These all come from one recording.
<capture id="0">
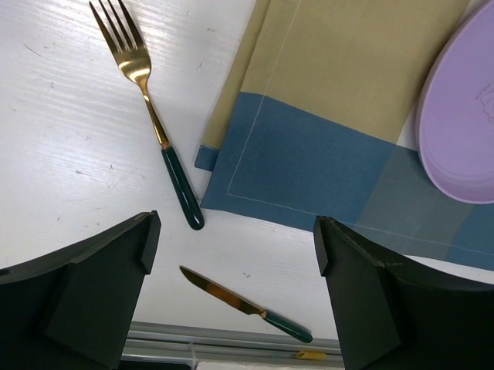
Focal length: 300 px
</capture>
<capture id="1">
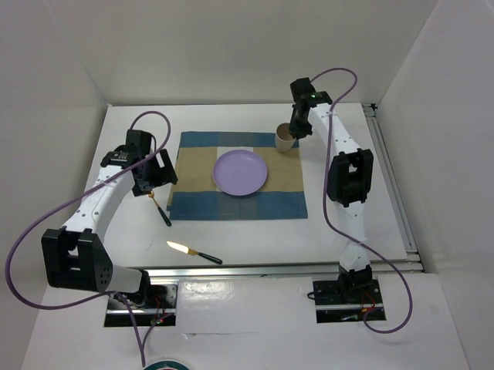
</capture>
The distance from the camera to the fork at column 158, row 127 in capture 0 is 240 mm.
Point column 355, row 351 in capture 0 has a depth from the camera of 99 mm.
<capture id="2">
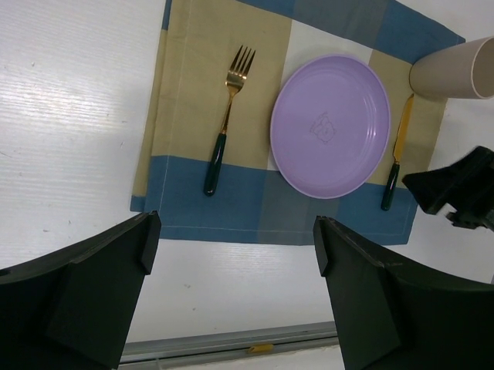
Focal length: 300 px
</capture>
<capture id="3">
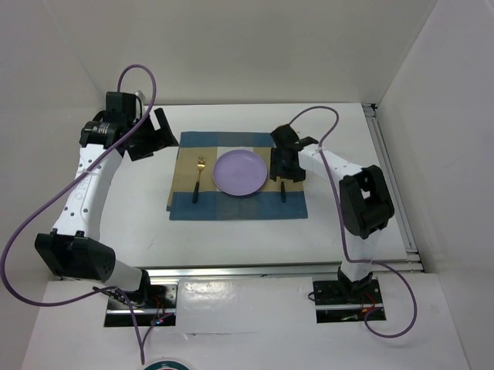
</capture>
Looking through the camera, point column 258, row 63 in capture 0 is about 234 mm away.
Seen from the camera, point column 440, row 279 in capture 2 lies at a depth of 72 mm.
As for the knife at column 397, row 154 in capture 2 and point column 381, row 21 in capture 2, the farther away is the knife at column 397, row 154 in capture 2.
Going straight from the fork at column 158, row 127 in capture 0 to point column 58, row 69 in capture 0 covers 78 mm.
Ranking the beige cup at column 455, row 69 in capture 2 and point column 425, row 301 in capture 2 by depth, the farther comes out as the beige cup at column 455, row 69 in capture 2.
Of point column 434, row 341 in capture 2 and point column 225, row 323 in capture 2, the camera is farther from point column 225, row 323 in capture 2.
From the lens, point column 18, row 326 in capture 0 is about 64 mm away.
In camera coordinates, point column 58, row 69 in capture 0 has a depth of 215 mm.
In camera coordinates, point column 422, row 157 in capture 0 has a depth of 273 mm.
